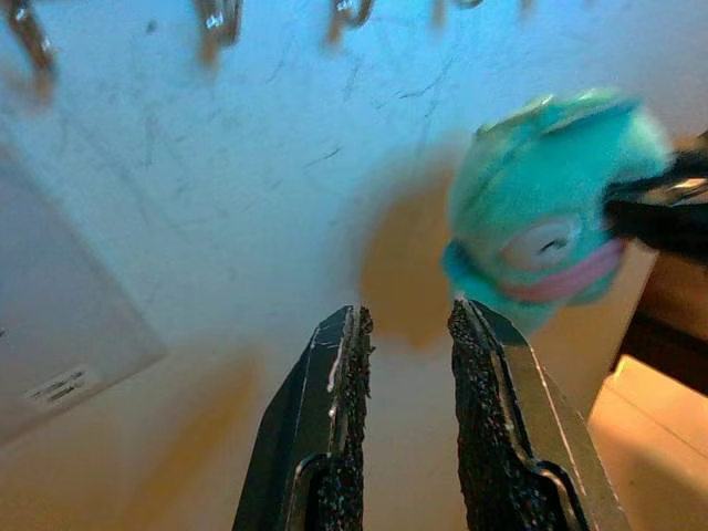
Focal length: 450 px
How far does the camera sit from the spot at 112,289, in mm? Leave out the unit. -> 139
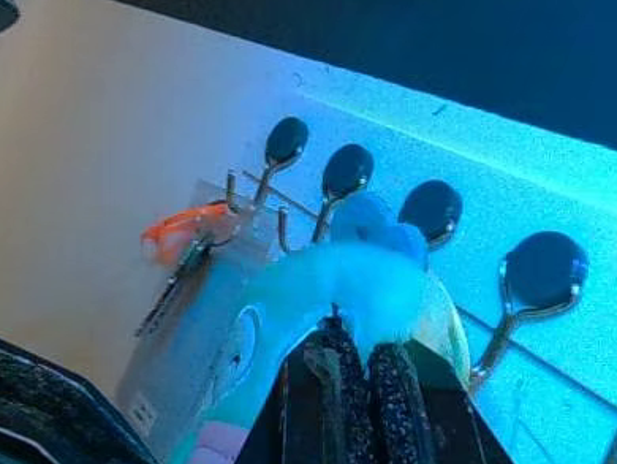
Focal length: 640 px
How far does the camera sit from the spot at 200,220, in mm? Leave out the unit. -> 281
